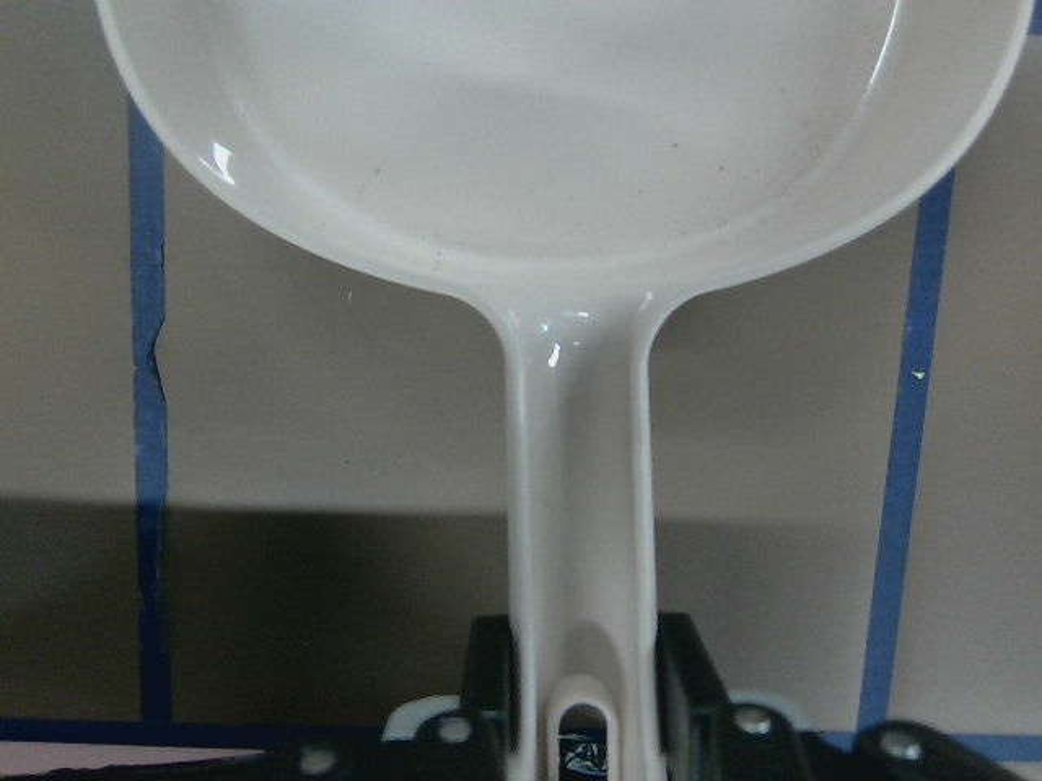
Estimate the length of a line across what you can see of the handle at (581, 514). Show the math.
Actual size ≈ 8.0 cm
Edges: (579, 307), (583, 704)
Size in pixels = sqrt((583 - 579)^2 + (704 - 307)^2) = 397 px
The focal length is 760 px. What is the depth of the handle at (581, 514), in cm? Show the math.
Depth = focal length * actual size / size in pixels = 760 * 8.0 / 397 = 15.3 cm
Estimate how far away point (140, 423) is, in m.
0.236
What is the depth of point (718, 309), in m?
0.235
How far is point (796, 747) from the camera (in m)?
0.108
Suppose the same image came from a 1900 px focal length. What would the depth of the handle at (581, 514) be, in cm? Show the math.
Depth = focal length * actual size / size in pixels = 1900 * 8.0 / 397 = 38.3 cm
